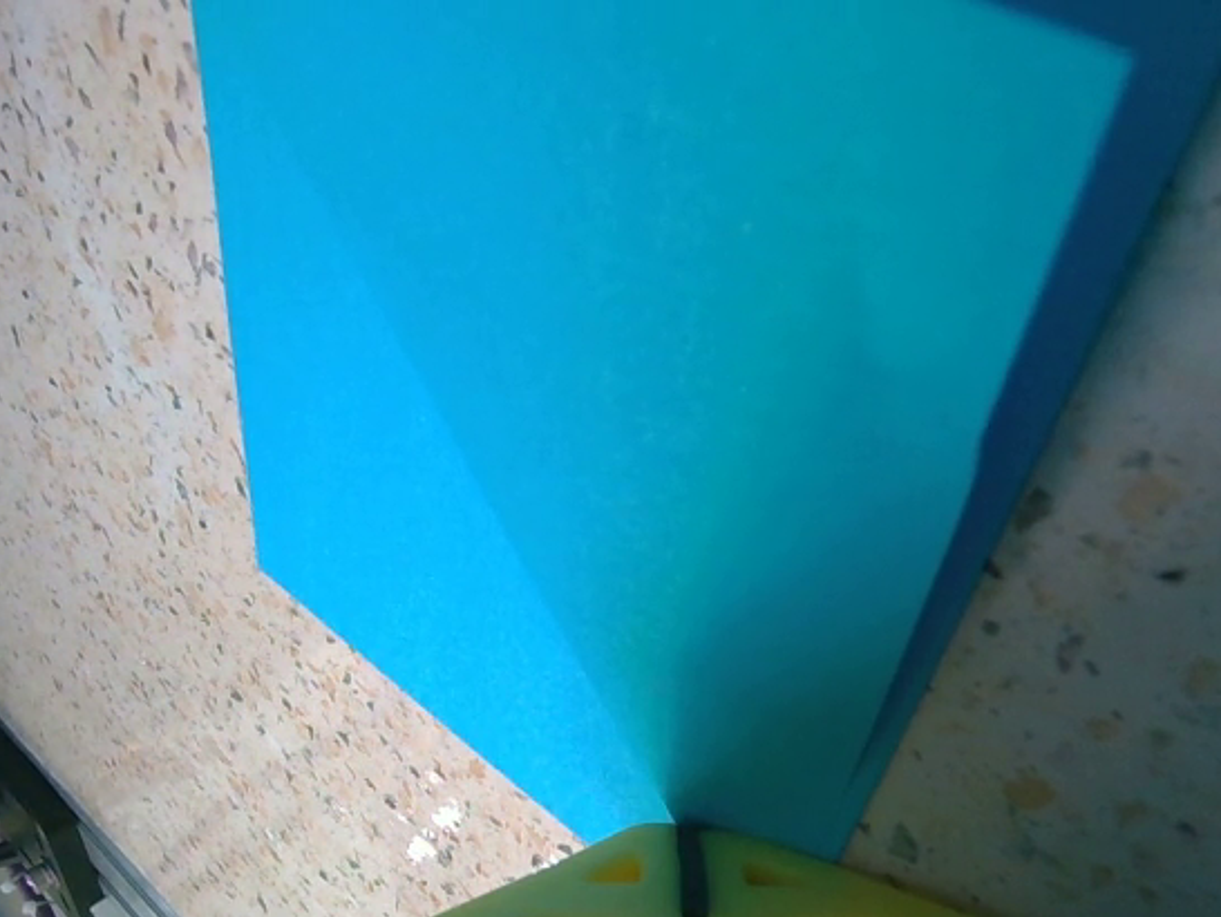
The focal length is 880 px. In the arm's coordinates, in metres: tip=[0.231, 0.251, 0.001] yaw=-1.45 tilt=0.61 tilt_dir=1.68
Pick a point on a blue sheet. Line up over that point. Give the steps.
Blue sheet: at (631, 307)
Where the gripper would land: (703, 868)
Gap right in the picture ≈ -0.007 m
Gap up in the picture ≈ 0.058 m
Picture right, in the arm's axes = (cos(yaw), sin(yaw)) = (cos(-1.45), sin(-1.45)) = (0.121, -0.993)
Picture up, in the arm's axes = (-sin(yaw), cos(yaw)) = (0.993, 0.121)
Move = gap right × picture right + gap up × picture up = -0.007 × (0.121, -0.993) + 0.058 × (0.993, 0.121) = (0.057, 0.014) m
New position = tip + move = (0.231, 0.251) + (0.057, 0.014) = (0.288, 0.265) m
Distance to move = √(0.057² + 0.014²) = 0.059 m
Lined up to begin with (within 0.02 m)? 0.059 ≥ 0.02, so no
